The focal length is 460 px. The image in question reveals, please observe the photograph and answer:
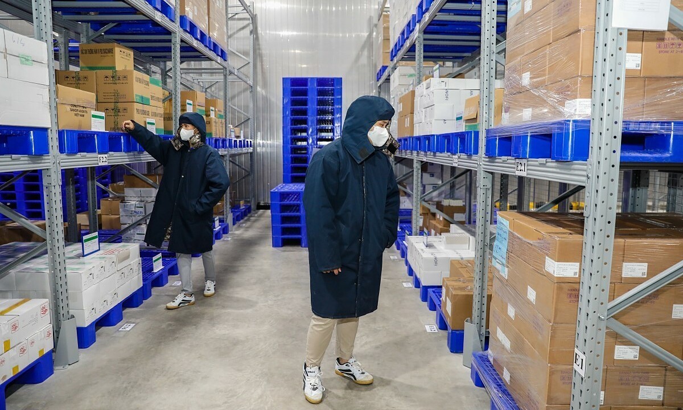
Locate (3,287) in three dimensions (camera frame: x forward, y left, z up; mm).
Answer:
(3855, 2830, -693)

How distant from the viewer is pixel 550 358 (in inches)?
90.4

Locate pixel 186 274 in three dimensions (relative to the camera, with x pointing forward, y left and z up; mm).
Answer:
(5098, 1709, -765)

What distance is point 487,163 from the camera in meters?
3.32

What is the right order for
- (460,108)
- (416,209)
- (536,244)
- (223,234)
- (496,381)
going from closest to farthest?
(536,244), (496,381), (460,108), (416,209), (223,234)

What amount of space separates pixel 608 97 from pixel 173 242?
429 cm

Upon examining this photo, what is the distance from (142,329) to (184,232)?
3.47ft

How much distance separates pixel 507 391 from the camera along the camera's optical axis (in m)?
2.86

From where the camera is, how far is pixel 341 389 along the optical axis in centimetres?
341

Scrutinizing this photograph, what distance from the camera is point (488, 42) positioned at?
3277 mm

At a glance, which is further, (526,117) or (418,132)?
(418,132)

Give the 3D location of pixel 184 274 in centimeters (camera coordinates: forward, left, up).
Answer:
(508, 174, -77)

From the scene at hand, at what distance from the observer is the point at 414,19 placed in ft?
20.4

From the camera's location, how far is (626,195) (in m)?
3.86

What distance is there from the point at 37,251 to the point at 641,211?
4914mm

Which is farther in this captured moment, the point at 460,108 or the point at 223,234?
the point at 223,234

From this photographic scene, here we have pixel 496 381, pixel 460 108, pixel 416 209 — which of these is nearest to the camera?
pixel 496 381

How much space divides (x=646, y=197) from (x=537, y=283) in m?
2.00

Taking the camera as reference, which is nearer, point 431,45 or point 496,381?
point 496,381

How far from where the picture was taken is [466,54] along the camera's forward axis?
806cm

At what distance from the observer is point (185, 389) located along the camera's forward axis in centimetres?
340

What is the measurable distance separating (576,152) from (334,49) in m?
11.0

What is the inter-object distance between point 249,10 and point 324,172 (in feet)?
33.2
